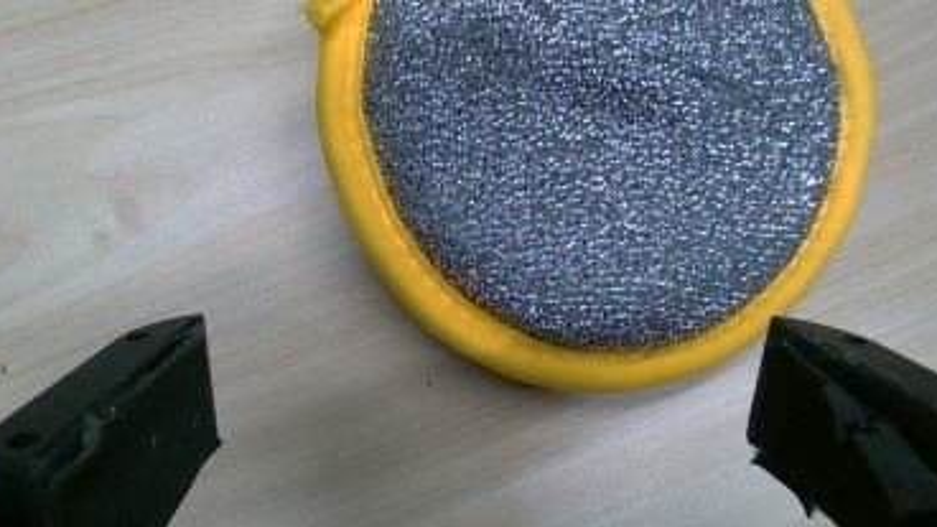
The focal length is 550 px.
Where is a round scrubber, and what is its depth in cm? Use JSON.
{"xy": [597, 179], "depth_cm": 11.4}
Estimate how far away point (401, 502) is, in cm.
12.6
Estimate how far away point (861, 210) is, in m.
0.142
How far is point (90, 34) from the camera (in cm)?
13.3
